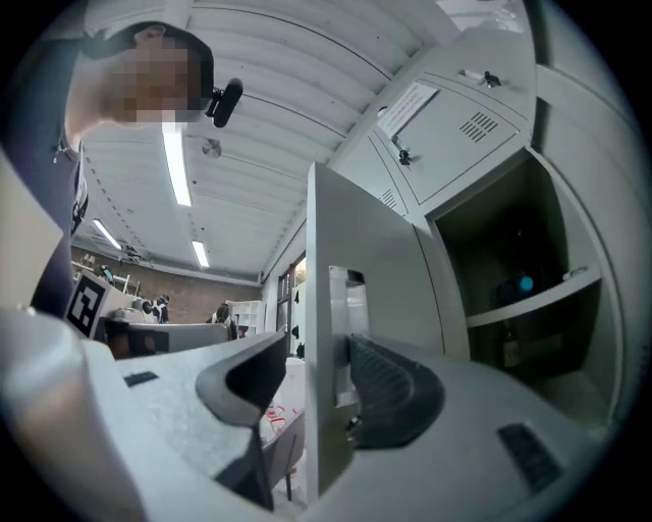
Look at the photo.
[request] How far does the camera sit from the spot at <279, 147>, in cm?
[reply] 142 centimeters
[request] Quick one: depth of the spot at <294, 312>, in cm?
[reply] 283 centimeters
[request] Identify the one closer to the camera: the spot at <239, 148> or the spot at <303, 308>.
[reply] The spot at <239, 148>
[request] Depth reading at the spot at <270, 143>, in cm?
[reply] 137 centimeters
[request] Please report the distance between the lens and the spot at <277, 277>. In cm, please.
[reply] 413 centimeters
[request] Quick one: depth of the spot at <270, 205>, in cm?
[reply] 221 centimeters
